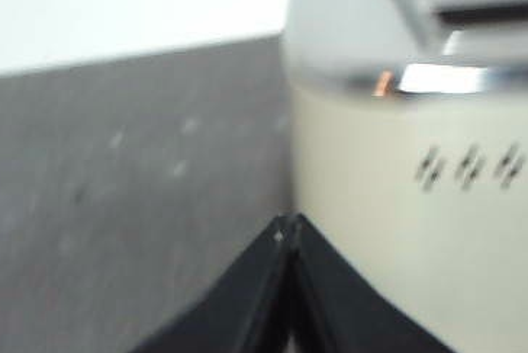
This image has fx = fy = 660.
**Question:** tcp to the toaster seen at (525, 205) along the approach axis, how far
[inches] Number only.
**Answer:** 3.4

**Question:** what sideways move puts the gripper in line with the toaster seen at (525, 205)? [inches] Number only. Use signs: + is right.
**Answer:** 3.2

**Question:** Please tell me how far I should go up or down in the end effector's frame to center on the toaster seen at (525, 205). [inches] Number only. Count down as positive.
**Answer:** 1.6

